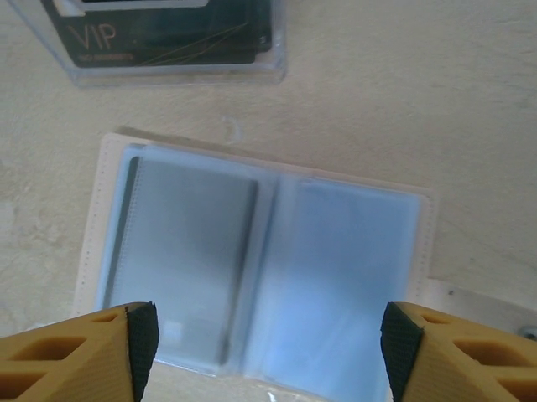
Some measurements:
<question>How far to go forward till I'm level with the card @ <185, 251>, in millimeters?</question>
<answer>54 mm forward.</answer>
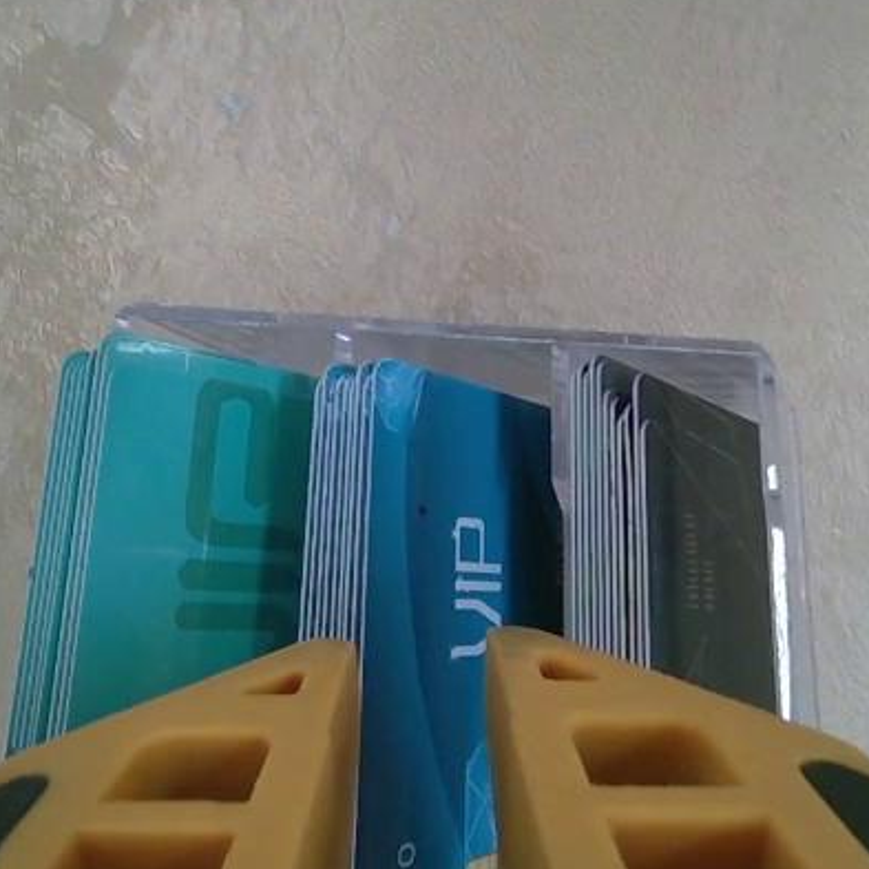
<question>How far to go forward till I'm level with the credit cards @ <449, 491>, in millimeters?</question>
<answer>38 mm forward.</answer>
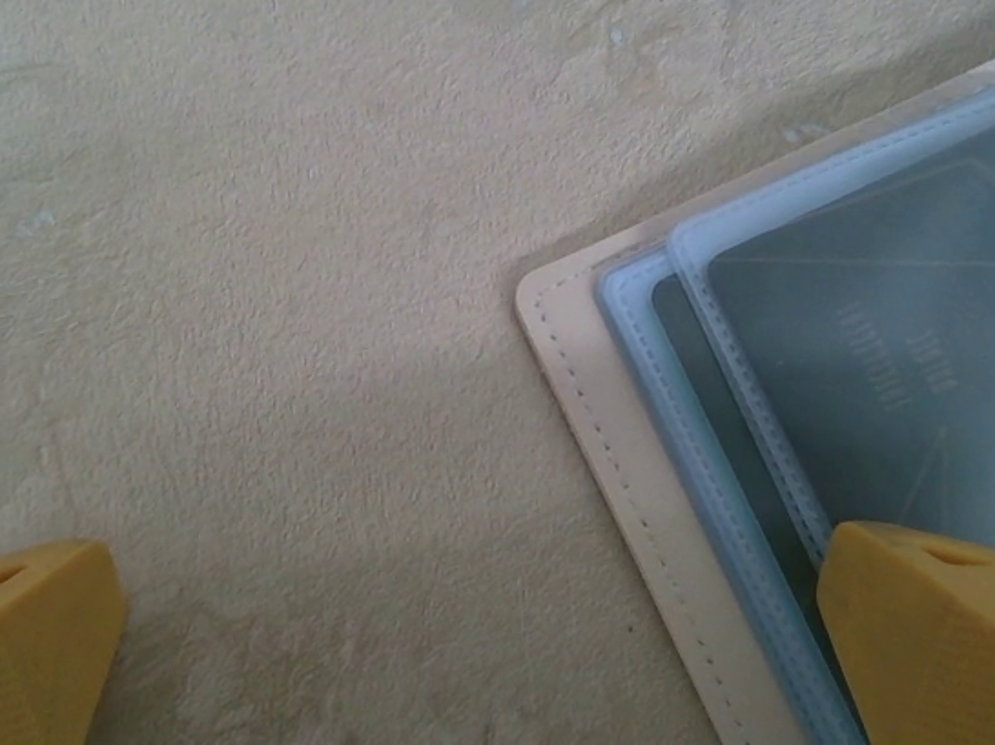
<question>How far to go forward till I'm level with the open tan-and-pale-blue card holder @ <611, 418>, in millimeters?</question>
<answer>20 mm forward.</answer>
